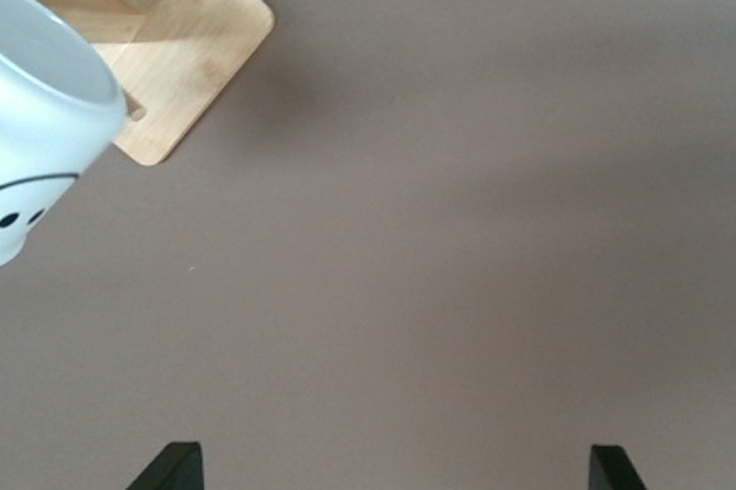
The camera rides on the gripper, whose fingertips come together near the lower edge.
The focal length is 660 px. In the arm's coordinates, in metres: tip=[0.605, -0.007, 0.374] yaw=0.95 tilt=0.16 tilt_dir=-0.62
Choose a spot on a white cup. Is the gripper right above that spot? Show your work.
White cup: pixel (7, 103)
Going straight down, the gripper lands at: (425, 196)
Error right in the image ≈ -0.135 m
Error up in the image ≈ 0.093 m
Image right, in the arm's axes = (cos(yaw), sin(yaw)) = (cos(0.95), sin(0.95)) = (0.582, 0.813)
Image up, in the arm's axes = (-sin(yaw), cos(yaw)) = (-0.813, 0.582)
Move = error right · image right + error up · image up = -0.135 · (0.582, 0.813) + 0.093 · (-0.813, 0.582) = (-0.154, -0.056) m
Goal = tip + move = (0.605, -0.007) + (-0.154, -0.056) = (0.451, -0.063) m
Distance to move = √((-0.154)² + (-0.056)²) = 0.164 m
Lined up (within 0.02 m)? 0.164 ≥ 0.02, so no
